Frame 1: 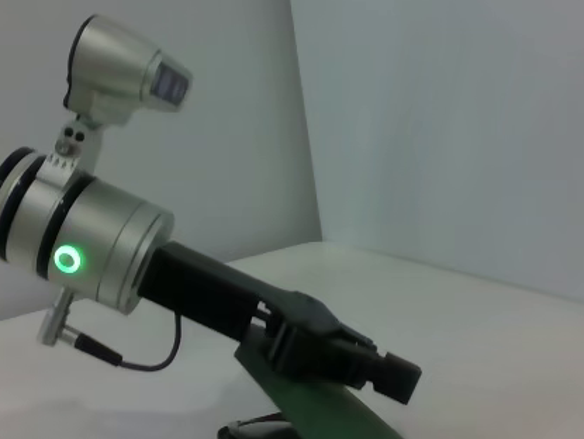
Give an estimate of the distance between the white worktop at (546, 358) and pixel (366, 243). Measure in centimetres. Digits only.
34

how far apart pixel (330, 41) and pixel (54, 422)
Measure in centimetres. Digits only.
48

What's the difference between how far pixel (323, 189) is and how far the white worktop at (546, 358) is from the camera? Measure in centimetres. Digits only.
37

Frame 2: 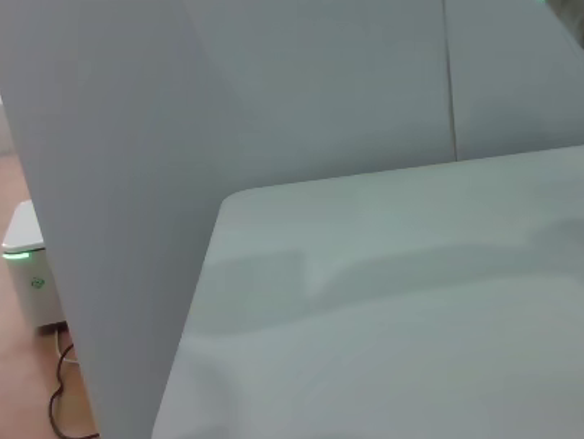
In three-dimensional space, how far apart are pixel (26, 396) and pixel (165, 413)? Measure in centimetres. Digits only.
160

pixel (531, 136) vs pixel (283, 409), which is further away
pixel (531, 136)

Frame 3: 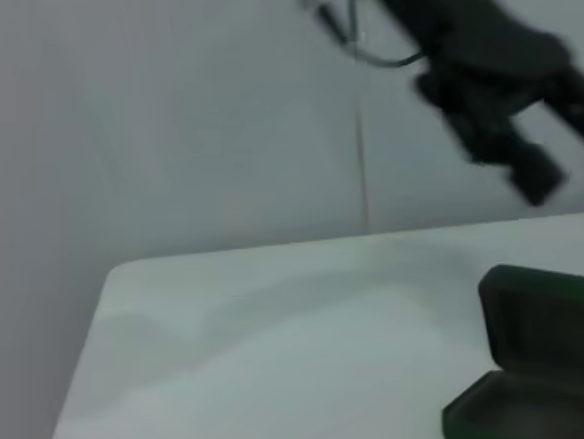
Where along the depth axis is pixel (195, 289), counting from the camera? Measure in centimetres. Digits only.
71

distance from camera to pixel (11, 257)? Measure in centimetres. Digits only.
81

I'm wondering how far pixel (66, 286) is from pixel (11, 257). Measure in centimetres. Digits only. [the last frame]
5

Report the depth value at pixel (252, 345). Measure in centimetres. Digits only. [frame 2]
53

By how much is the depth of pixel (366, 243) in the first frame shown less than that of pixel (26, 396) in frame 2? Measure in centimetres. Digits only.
107

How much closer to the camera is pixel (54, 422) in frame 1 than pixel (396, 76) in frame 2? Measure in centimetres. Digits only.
22

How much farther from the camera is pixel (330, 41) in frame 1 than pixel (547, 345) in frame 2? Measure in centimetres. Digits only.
38

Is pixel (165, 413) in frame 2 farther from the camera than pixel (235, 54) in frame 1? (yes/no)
no

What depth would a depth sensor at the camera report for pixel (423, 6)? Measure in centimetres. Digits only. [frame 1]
73

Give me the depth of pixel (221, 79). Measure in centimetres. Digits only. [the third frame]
77

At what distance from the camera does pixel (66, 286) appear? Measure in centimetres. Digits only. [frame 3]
82

